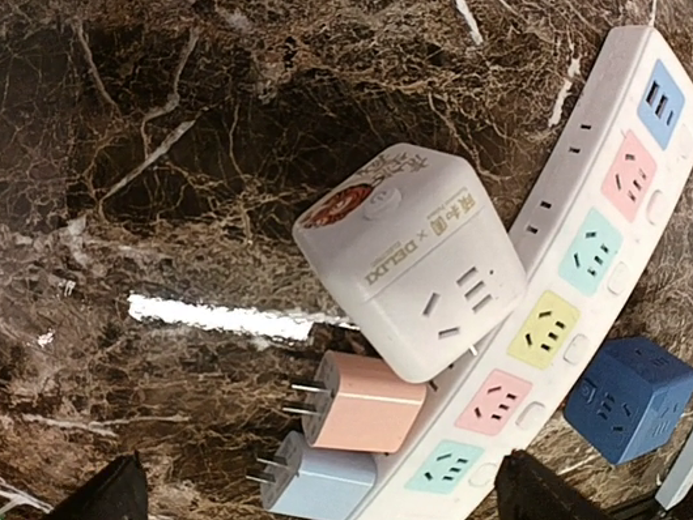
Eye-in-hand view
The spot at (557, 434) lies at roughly 11.0in from the camera.
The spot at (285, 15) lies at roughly 5.7in from the camera.
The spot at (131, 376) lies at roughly 6.9in from the camera.
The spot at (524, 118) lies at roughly 7.4in from the camera.
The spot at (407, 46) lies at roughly 6.4in from the camera.
